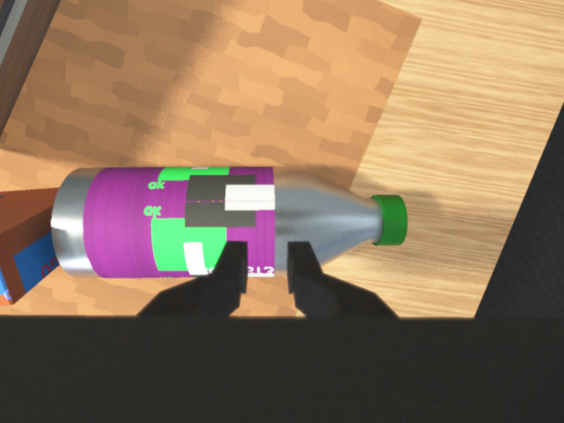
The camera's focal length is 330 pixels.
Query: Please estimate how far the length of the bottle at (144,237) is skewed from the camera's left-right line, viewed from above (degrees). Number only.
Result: 1
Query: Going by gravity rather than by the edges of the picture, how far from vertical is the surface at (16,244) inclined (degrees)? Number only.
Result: 0
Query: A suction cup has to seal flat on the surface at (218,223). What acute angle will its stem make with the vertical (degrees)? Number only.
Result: 21
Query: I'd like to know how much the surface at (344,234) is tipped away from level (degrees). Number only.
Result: 28
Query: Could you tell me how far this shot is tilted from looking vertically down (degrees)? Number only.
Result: 21
